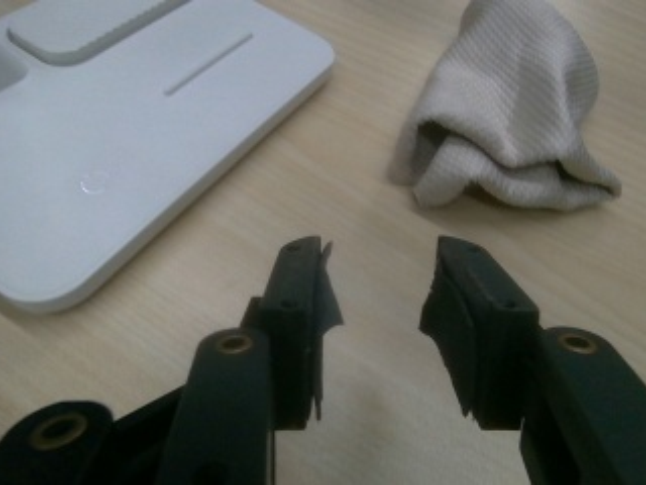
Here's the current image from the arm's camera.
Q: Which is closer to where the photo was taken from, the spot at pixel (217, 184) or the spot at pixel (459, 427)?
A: spot at pixel (459, 427)
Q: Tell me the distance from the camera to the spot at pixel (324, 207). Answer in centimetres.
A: 17.8
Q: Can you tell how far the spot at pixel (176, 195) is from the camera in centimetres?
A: 15.9
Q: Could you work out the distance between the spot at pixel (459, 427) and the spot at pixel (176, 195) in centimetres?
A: 12.4
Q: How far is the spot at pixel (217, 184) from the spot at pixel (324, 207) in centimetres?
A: 4.4
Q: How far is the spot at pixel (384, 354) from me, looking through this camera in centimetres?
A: 14.7
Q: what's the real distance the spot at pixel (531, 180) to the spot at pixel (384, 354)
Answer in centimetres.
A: 9.2
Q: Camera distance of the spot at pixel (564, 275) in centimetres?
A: 17.0
